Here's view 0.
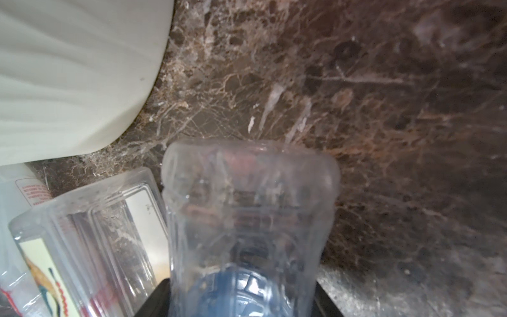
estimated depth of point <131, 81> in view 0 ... 11.9 centimetres.
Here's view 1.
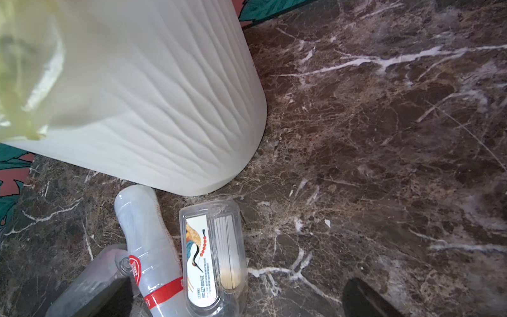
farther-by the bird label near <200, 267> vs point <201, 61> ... 3.6 centimetres.
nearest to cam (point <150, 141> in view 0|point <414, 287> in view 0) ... Point <414, 287> in view 0.
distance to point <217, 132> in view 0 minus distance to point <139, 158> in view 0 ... -2.3 centimetres.
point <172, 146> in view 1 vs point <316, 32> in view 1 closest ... Point <172, 146> in view 1.
